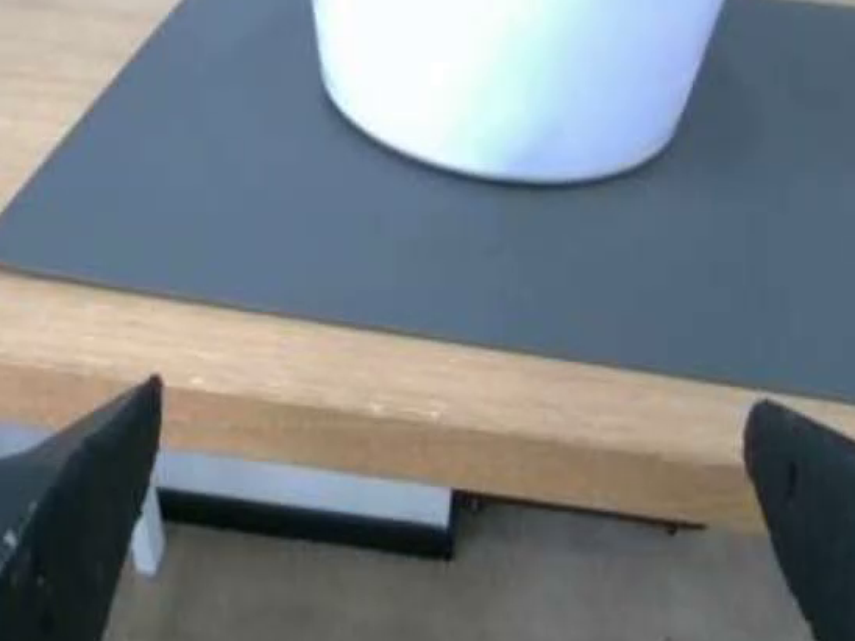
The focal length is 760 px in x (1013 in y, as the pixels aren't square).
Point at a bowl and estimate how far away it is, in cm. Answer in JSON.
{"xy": [526, 21], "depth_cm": 29.6}
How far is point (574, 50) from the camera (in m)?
0.303
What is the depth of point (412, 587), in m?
1.241
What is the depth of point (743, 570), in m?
1.295
